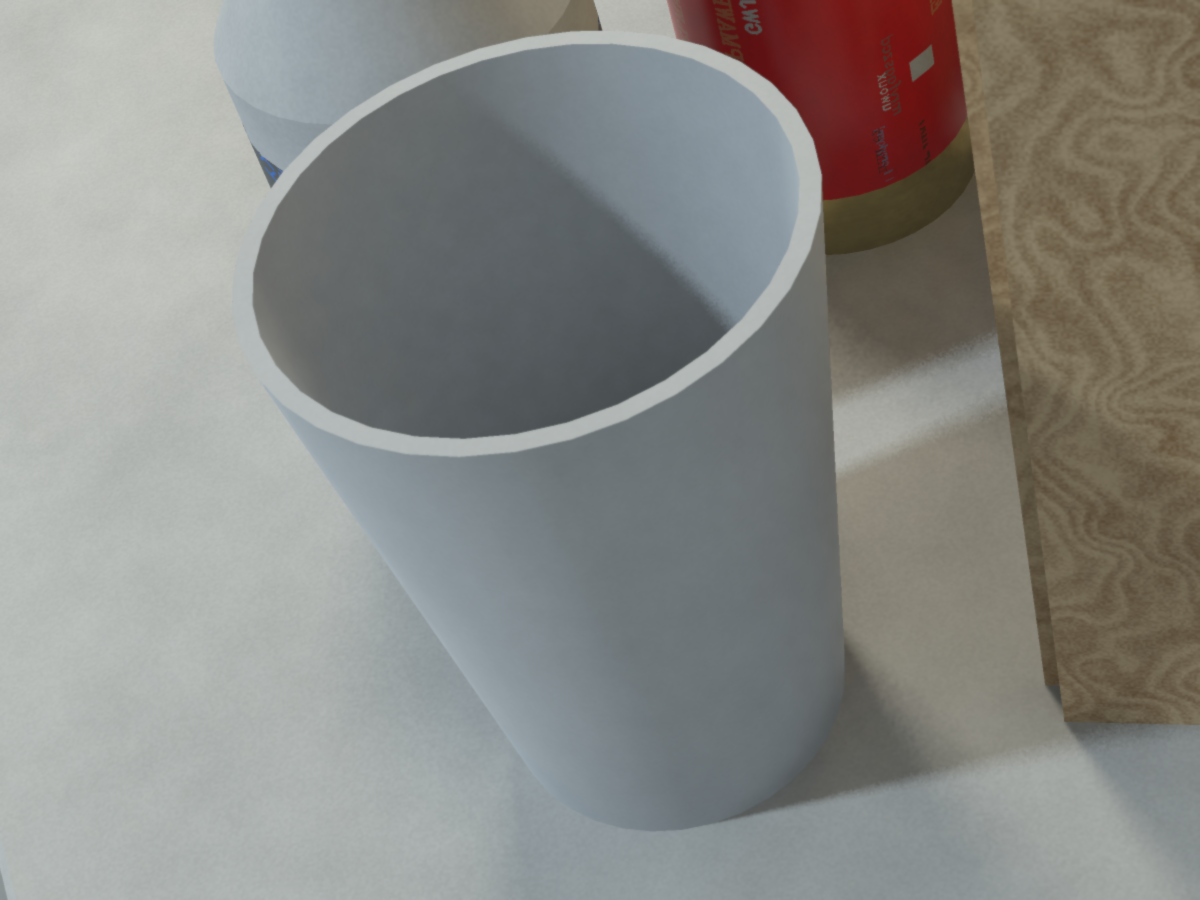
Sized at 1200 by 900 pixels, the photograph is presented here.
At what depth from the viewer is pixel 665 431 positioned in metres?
0.292

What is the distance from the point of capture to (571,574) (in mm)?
311

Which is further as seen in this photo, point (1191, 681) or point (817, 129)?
point (817, 129)

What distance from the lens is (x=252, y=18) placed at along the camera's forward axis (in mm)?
368

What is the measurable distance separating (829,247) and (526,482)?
0.583ft

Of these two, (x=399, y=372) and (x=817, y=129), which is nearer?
(x=399, y=372)

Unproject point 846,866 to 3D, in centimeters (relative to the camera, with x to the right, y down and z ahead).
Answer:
(3.9, 6.7, 36.5)

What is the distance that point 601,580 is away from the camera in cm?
31.3

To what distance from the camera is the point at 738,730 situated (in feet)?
1.167

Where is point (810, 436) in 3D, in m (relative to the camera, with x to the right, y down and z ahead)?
(0.030, -0.002, 0.323)

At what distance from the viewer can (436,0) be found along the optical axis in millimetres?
357

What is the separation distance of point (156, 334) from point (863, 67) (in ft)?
0.539

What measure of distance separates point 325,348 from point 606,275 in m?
0.052

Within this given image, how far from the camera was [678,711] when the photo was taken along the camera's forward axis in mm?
345

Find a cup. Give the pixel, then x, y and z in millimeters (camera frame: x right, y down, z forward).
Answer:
(561,304), at (-6, -24, 373)

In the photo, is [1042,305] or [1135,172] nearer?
[1135,172]

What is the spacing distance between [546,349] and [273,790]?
3.67 inches

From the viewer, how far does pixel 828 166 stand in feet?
1.441
